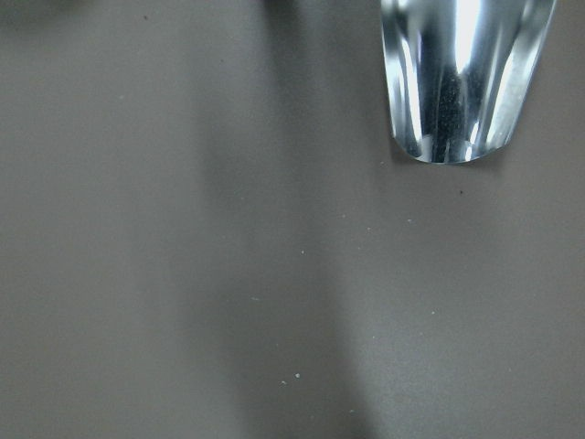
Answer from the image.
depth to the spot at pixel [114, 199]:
12.2 inches
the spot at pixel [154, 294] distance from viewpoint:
12.2 inches
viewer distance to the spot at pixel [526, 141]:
10.7 inches
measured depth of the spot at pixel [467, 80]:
10.2 inches
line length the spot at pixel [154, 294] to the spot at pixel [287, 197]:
4.8 inches
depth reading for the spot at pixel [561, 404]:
10.9 inches
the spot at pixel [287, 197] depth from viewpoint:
11.6 inches
